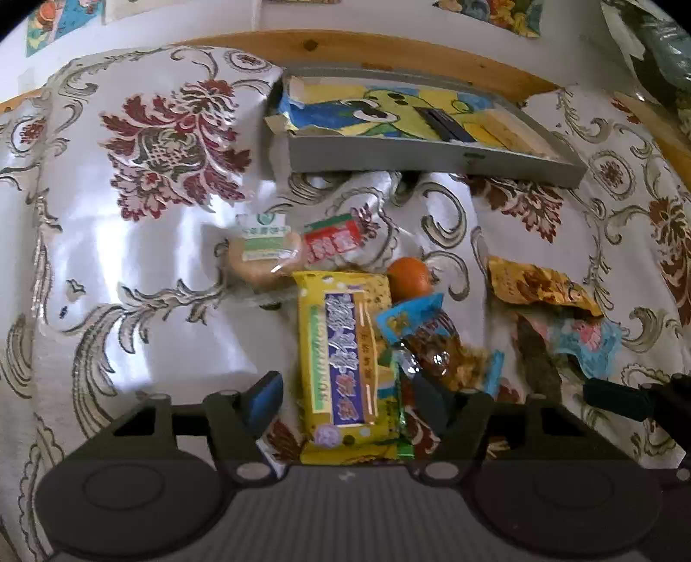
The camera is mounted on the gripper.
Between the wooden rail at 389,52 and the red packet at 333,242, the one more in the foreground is the red packet.
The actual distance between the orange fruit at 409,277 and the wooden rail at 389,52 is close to 42.1cm.
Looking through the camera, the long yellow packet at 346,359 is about 16.4cm away.
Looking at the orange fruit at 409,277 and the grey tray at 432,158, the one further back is the grey tray.
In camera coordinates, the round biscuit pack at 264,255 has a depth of 19.5cm.
